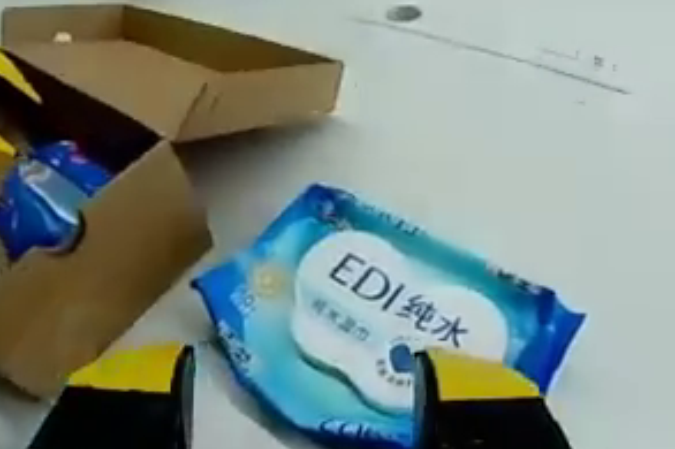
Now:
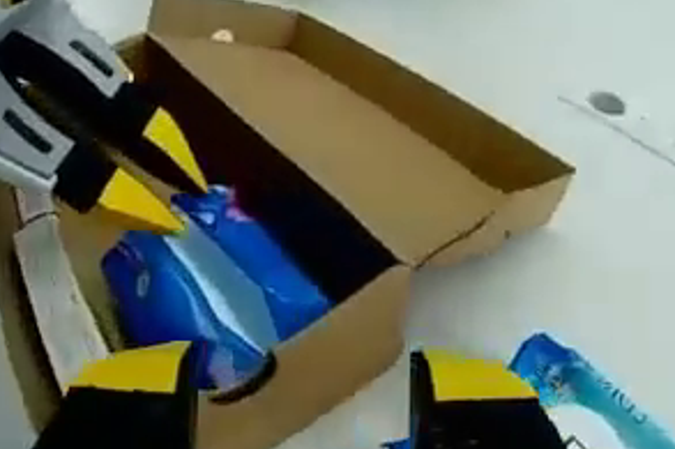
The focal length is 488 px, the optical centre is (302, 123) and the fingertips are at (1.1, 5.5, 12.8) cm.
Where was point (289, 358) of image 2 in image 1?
[93, 216]
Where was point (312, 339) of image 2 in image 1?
[105, 199]
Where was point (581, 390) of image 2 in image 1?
[356, 219]
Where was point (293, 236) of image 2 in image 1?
[115, 157]
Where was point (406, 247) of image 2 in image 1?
[167, 127]
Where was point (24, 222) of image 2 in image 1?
out of view
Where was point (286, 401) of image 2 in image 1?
[111, 256]
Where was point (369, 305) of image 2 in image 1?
[145, 169]
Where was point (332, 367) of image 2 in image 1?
[138, 226]
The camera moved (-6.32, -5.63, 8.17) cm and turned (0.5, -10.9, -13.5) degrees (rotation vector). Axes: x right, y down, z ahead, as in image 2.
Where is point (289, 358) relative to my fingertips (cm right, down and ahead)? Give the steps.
In image 1: (93, 216)
Lens distortion: too large to triangulate
Depth: about 15.6 cm
Right of the camera: about -0.5 cm
Down from the camera: about 8.2 cm
Offset = (right, down, depth) - fingertips = (-0.5, 8.2, 15.6) - (1.1, 5.5, 12.8) = (-1.6, 2.7, 2.8) cm
Would the fingertips close on that exact spot? no
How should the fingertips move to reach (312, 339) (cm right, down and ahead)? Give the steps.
In image 1: (105, 199)
Lens distortion: too large to triangulate
Depth: about 15.9 cm
Right of the camera: about 0.3 cm
Down from the camera: about 7.6 cm
Offset = (right, down, depth) - fingertips = (0.3, 7.6, 15.9) - (1.1, 5.5, 12.8) = (-0.8, 2.1, 3.1) cm
Would the fingertips close on that exact spot? no
